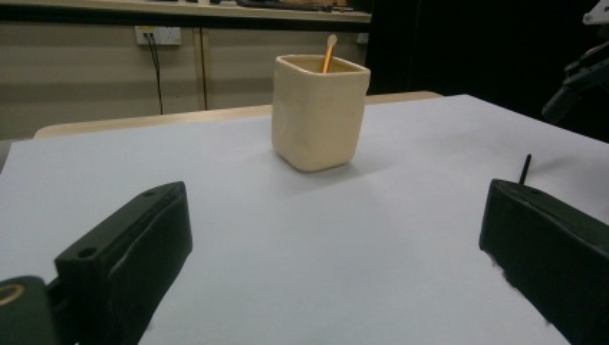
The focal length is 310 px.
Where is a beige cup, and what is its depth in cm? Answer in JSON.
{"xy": [319, 114], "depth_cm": 30.4}
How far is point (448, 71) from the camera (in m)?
1.31
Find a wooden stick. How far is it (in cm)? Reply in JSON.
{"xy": [329, 51], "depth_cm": 36.0}
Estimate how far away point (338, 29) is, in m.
1.29
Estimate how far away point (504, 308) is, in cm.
21.4
